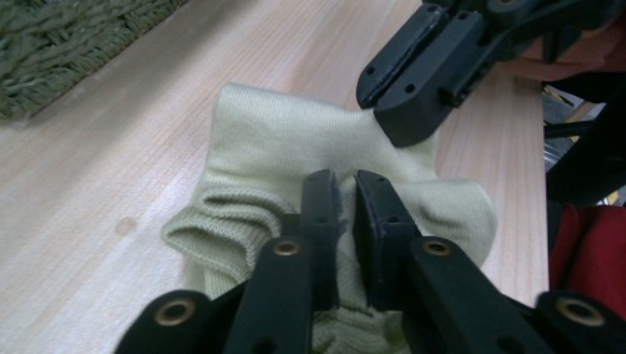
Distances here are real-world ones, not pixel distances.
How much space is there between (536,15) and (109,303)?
0.144 m

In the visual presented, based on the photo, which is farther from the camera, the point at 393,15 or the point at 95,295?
the point at 393,15

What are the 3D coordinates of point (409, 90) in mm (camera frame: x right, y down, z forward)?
(28, -25, 93)

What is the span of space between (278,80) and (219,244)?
0.090 meters

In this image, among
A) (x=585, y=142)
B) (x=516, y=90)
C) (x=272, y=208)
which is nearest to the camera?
(x=272, y=208)

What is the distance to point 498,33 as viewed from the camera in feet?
0.299

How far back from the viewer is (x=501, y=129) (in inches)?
6.71

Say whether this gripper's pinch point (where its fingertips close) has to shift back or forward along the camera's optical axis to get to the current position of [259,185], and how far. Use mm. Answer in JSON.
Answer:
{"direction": "back", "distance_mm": 21}

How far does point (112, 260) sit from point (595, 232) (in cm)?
27.2

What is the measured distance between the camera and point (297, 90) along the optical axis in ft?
0.485

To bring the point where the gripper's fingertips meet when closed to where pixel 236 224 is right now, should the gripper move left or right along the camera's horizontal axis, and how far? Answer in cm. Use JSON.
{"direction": "left", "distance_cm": 3.0}

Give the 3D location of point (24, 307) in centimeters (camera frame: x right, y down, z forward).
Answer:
(-7.7, 3.5, 8.4)

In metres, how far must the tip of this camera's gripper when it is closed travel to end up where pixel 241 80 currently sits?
0.072

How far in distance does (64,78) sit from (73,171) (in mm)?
35

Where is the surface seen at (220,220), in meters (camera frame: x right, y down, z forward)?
(-0.024, 0.011, 0.084)

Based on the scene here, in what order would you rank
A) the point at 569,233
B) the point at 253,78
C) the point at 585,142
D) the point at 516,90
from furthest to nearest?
the point at 585,142
the point at 569,233
the point at 516,90
the point at 253,78

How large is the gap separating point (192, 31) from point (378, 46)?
98 mm

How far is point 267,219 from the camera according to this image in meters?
0.085

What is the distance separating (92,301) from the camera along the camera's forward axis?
0.290 feet

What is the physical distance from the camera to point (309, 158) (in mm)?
91

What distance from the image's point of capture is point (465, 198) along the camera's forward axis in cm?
8.8

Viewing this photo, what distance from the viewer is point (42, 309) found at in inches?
3.35

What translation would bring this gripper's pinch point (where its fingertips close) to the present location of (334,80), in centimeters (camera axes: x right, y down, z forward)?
(0.1, -5.5, 4.4)

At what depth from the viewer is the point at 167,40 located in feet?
0.470

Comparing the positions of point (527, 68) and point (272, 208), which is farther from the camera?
point (527, 68)

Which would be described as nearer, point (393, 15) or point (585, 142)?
point (393, 15)

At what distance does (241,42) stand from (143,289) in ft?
0.384
